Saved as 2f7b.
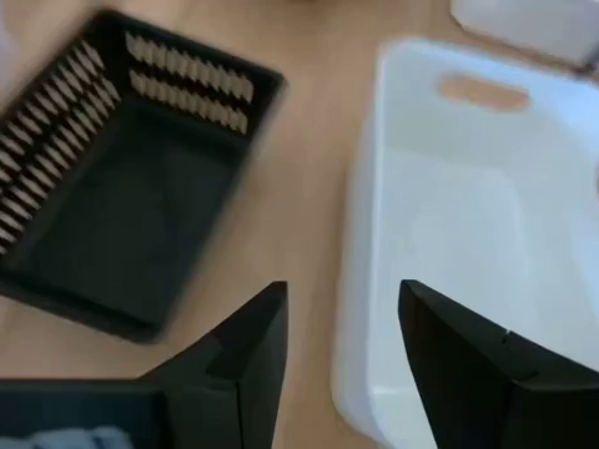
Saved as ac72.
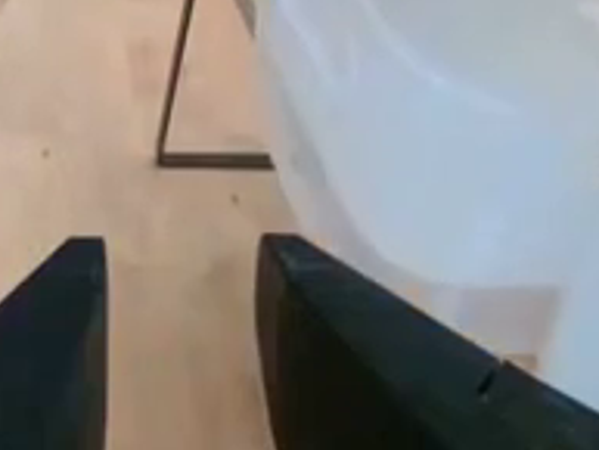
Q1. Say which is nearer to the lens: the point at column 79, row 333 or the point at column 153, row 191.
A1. point at column 79, row 333

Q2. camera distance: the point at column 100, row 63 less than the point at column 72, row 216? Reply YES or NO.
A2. NO

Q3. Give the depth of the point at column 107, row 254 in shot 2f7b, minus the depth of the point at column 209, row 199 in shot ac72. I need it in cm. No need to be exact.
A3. -31

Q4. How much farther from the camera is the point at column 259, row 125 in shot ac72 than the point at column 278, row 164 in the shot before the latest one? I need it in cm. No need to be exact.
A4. 32

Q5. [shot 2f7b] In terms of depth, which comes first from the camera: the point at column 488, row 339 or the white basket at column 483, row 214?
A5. point at column 488, row 339

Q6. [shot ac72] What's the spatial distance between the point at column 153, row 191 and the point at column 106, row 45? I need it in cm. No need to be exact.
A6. 14

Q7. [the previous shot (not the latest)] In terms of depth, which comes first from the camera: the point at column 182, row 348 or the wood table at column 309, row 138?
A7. point at column 182, row 348

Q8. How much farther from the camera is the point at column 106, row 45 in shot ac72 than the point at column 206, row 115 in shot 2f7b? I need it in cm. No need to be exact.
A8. 37

